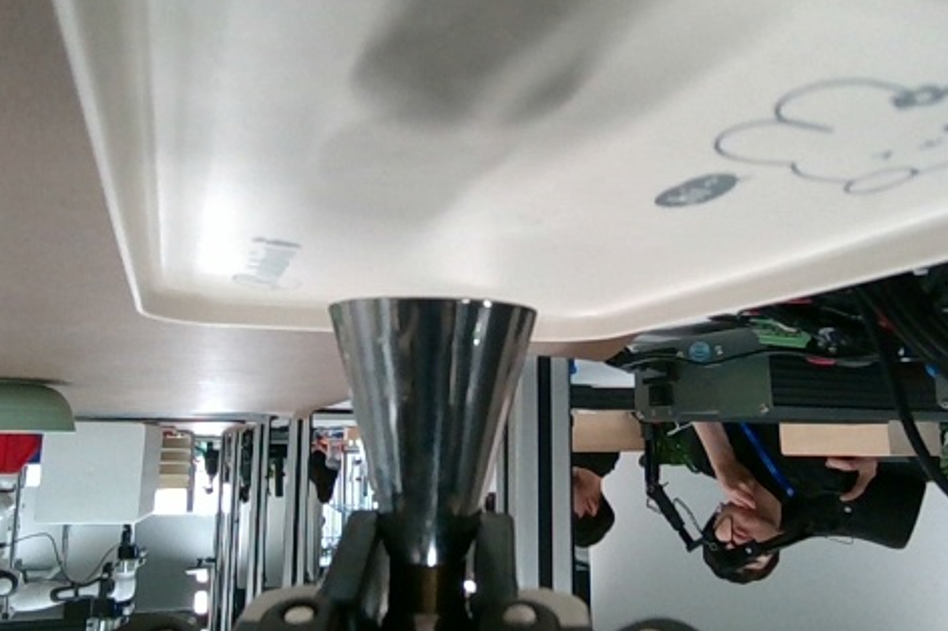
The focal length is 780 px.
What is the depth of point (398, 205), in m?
0.22
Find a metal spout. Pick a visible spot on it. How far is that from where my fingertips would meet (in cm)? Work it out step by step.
Where the fingertips would meet: pixel (427, 586), depth ≈ 16.4 cm
Metal spout: pixel (432, 364), depth ≈ 13.6 cm
Ahead = object depth - fingertip depth = 13.6 - 16.4 = -2.8 cm
Right of the fingertips ≈ 0.3 cm
Down from the fingertips ≈ -5.0 cm
Total distance = √(ahead² + right² + down²) = √((-2.8)² + 0.3² + (-5.0)²) = 5.7 cm
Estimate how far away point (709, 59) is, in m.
0.13
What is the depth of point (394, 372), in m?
0.14
